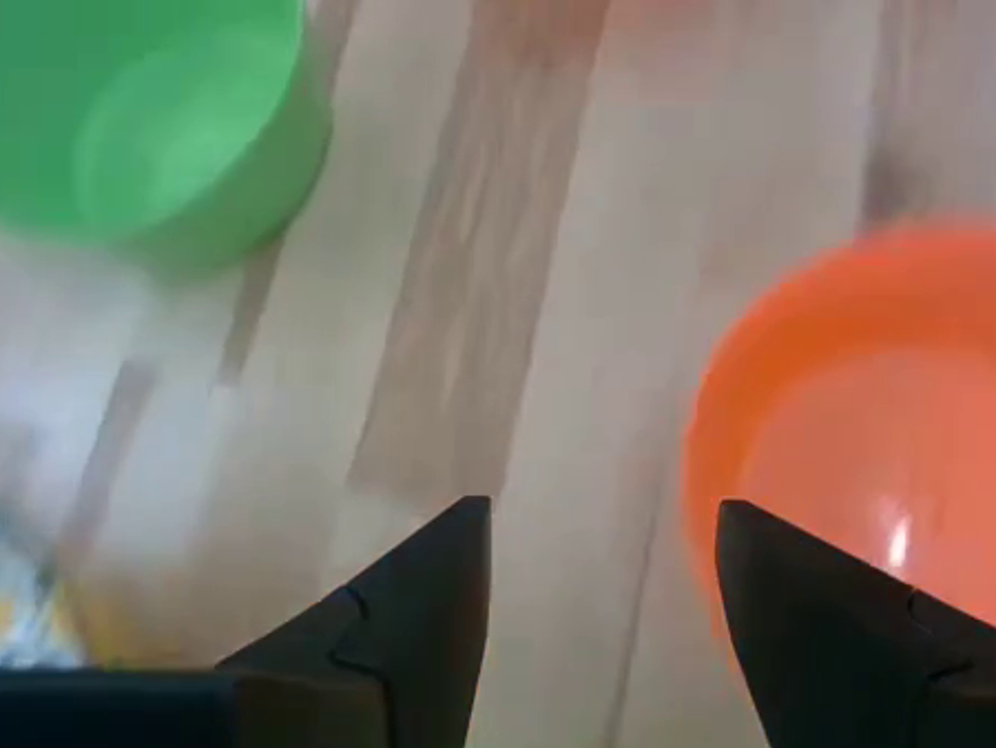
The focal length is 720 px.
Q1. left or right: which way does the bright green mini bowl located at (131, 113) go to reach the top orange bowl located at (968, 406)?
a) right b) left
A1. a

Q2. If the camera-carrying gripper advances 0.1 m, do the fingertips travel past the point even with the bright green mini bowl located at (131, 113)?
a) Yes b) No
A2. b

Q3. do the fingertips undershoot the top orange bowl located at (968, 406) when the gripper goes 0.1 m forward?
a) No b) Yes
A3. a

Q4. I need the image direction: is the bright green mini bowl located at (131, 113) up or down from the top orange bowl located at (968, 406) in this shot?
a) down b) up
A4. b

